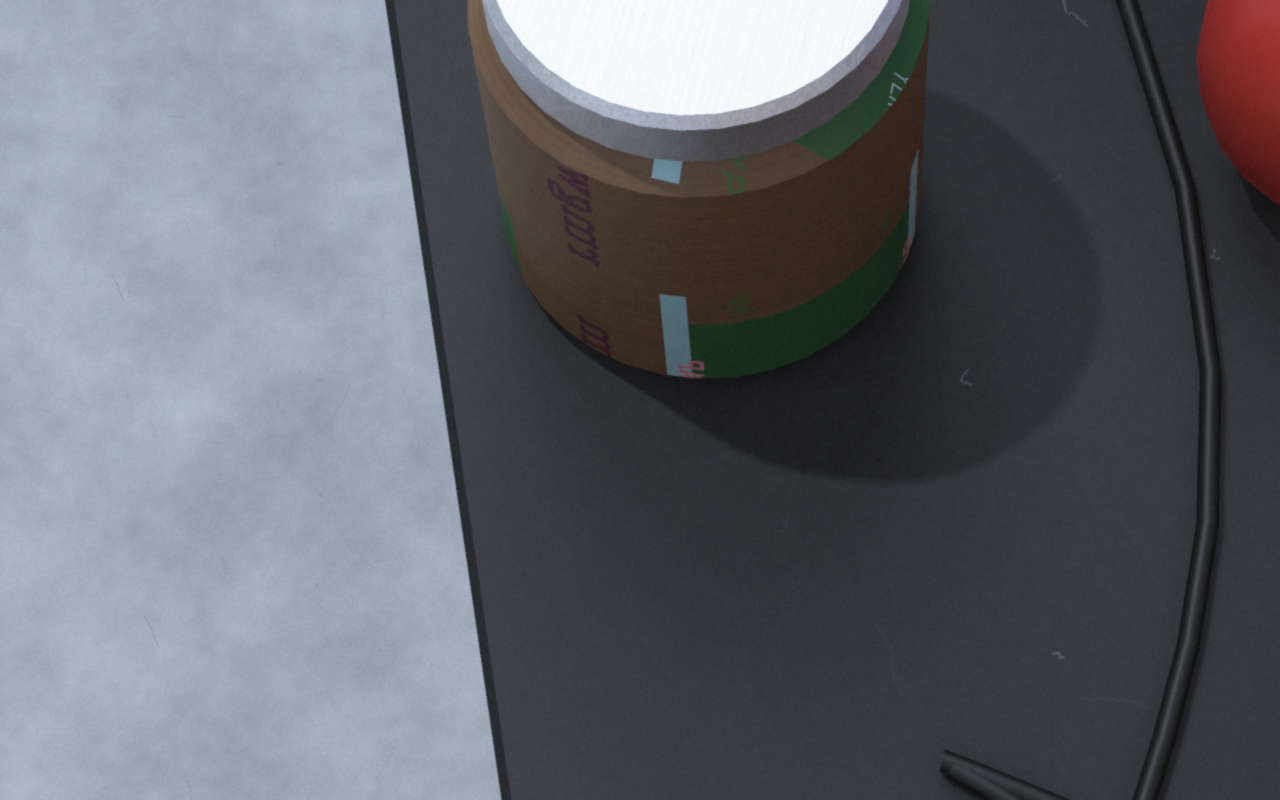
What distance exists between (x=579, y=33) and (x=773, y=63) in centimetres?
3.5

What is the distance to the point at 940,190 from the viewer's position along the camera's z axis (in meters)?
0.681

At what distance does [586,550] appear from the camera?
64.9cm

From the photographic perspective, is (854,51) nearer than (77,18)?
Yes

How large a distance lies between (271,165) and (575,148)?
1035 mm

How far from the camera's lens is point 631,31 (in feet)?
1.916

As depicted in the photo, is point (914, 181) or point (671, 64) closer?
point (671, 64)

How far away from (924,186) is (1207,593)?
0.352 ft

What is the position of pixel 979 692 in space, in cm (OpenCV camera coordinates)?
(6.6, 5.7, 63.2)

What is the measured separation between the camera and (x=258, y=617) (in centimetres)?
150.7

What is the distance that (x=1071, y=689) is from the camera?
631mm

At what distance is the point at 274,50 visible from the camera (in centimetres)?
164.2

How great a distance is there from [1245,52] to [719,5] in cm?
11.4

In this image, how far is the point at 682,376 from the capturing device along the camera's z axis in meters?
0.658

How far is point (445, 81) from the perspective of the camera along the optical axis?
0.699 m

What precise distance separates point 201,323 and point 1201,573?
0.996m

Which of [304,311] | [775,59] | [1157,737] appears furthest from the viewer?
[304,311]

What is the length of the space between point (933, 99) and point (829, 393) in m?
0.073

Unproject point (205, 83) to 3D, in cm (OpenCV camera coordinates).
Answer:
(-21.8, -15.9, 163.5)

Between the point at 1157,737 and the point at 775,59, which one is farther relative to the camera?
the point at 1157,737

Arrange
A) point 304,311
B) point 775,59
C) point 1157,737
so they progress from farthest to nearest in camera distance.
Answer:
point 304,311, point 1157,737, point 775,59

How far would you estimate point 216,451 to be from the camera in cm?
154.5

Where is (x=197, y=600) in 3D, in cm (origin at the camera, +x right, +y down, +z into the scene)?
(-20.5, 9.3, 151.2)
